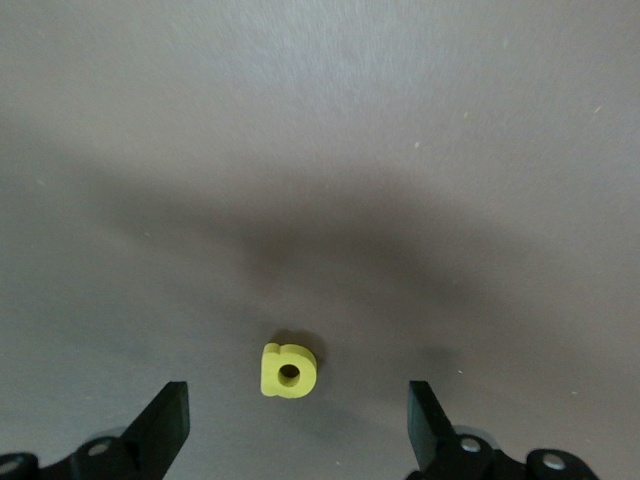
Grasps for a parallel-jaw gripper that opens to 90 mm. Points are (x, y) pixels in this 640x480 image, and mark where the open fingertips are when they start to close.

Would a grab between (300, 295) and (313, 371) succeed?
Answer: No

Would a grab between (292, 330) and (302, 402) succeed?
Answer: Yes

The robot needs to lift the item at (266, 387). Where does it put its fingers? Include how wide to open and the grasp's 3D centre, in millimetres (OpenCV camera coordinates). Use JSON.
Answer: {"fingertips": [[238, 365], [339, 371]], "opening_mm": 46, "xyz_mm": [-16, 57, 177]}

